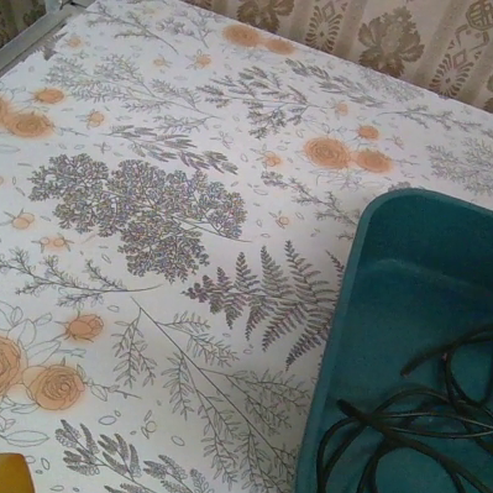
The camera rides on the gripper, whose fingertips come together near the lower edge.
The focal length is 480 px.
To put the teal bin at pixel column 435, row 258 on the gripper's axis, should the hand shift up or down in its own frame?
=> down
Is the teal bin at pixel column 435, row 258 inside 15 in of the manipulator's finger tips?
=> yes
